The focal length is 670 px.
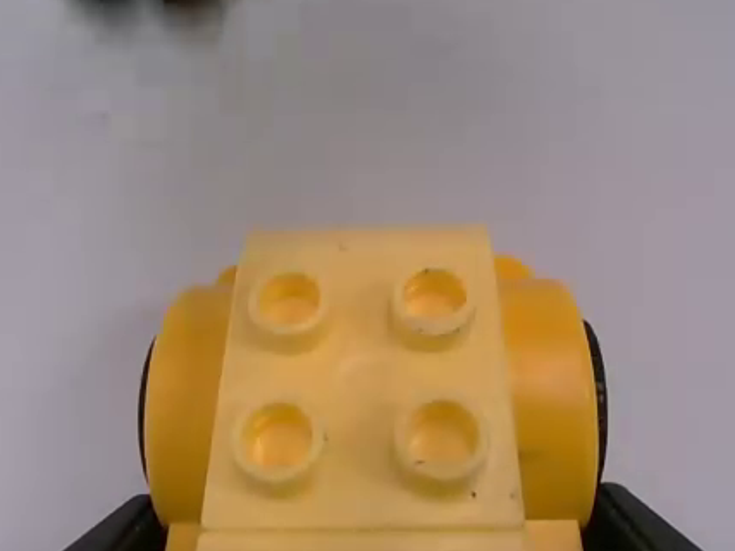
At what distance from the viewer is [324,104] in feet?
0.519

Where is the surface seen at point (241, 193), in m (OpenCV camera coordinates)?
(-0.027, -0.017, 0.143)

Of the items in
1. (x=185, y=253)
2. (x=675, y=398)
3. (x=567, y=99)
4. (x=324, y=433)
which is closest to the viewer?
(x=324, y=433)

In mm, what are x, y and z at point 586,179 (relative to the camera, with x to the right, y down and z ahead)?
(46, -20, 142)

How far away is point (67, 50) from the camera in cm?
17.4

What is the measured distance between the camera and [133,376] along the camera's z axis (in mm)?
119

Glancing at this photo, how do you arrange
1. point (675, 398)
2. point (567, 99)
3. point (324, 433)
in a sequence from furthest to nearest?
point (567, 99) → point (675, 398) → point (324, 433)

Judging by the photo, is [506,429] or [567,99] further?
[567,99]

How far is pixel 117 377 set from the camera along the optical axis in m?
0.119

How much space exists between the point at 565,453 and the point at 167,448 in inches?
1.83

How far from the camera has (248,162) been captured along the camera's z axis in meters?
0.149

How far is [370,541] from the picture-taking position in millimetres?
63

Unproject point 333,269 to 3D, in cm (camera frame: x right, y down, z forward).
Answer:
(-0.4, -0.1, 8.0)

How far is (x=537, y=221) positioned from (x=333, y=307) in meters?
0.072

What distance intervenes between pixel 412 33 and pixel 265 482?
13.7 centimetres

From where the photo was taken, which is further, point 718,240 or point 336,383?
point 718,240

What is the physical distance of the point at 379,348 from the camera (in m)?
0.074

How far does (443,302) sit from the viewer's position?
0.256 ft

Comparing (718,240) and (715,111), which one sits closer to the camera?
(718,240)

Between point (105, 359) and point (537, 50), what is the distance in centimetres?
12.3

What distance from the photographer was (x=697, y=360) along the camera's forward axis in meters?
0.116

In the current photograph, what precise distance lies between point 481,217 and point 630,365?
0.041m

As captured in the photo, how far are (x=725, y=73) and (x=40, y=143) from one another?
162 millimetres
